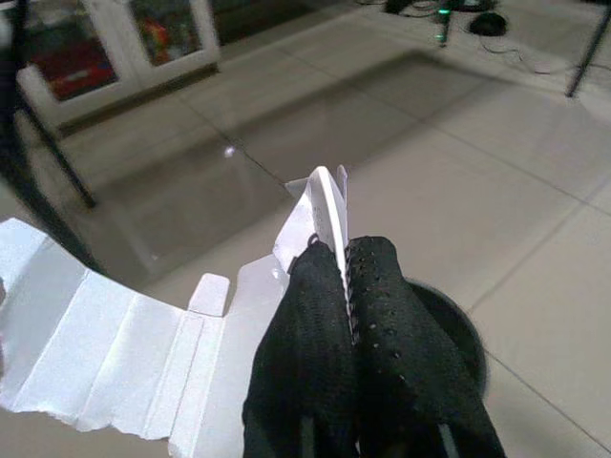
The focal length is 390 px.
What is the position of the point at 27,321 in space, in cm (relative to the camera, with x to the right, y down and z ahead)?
(-9.8, 3.1, 13.4)

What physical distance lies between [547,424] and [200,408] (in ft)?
2.557

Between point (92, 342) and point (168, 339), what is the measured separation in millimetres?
29

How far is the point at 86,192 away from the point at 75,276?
1.079 m

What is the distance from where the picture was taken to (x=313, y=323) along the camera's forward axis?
2.43 inches

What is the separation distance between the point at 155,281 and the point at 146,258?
0.080m

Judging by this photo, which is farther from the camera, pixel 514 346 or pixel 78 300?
pixel 514 346

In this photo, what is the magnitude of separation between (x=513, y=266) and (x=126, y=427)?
37.07 inches

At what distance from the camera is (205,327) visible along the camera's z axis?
0.173 meters

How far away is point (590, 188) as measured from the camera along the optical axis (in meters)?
1.053

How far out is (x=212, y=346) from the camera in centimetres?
16.6

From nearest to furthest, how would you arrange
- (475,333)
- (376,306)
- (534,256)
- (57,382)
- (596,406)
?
(376,306) → (57,382) → (475,333) → (596,406) → (534,256)

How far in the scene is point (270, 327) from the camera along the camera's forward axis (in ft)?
0.218

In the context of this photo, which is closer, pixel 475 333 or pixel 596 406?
pixel 475 333

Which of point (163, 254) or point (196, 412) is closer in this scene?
point (196, 412)

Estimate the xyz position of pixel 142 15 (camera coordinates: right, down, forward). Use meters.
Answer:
(-0.570, -0.733, 1.317)

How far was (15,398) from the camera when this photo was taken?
0.126 meters

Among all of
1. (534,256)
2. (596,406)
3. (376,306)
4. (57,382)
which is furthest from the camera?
(534,256)

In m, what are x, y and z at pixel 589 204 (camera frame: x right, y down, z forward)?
(0.736, -0.067, 1.018)

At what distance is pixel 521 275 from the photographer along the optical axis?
2.932 feet

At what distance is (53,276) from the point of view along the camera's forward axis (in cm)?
14.6

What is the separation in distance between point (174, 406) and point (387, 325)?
11.6cm

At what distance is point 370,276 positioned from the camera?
7.6 cm
